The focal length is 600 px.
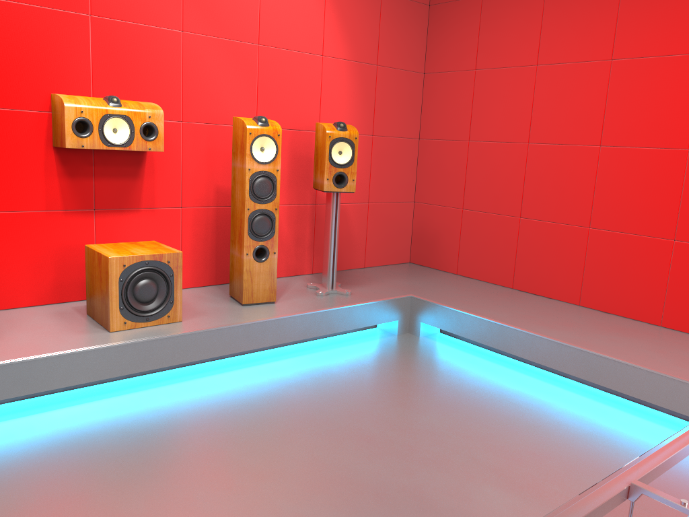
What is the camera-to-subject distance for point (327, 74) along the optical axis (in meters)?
4.06

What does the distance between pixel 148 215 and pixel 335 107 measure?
1.51 metres

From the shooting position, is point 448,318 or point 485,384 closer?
point 485,384

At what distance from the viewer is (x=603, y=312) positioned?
3.68 metres

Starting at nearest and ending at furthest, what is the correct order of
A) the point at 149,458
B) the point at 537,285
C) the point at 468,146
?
the point at 149,458
the point at 537,285
the point at 468,146

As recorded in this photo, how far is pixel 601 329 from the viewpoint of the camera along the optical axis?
3296 mm

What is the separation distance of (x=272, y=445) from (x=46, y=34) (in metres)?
2.27

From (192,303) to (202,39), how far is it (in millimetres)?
1527

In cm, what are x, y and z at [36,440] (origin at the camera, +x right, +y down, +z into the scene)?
(-117, 69, 227)

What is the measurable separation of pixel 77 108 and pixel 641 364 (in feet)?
9.61

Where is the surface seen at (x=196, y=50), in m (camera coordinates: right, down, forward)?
(-0.86, -1.20, 3.44)

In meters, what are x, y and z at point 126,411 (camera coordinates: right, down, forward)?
(-0.93, 0.65, 2.55)

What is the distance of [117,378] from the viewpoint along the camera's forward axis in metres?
2.87

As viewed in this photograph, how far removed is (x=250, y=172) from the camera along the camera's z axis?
323 centimetres

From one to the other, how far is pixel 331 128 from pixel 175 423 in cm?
190

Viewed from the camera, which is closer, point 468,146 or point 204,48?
point 204,48

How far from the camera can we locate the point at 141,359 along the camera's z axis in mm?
2722

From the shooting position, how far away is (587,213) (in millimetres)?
3708

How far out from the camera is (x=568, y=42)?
371 cm

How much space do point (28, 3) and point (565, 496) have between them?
3182 mm

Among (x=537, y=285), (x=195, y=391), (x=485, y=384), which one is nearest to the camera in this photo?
(x=195, y=391)

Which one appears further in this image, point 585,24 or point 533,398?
point 585,24

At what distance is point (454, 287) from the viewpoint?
4.11 meters
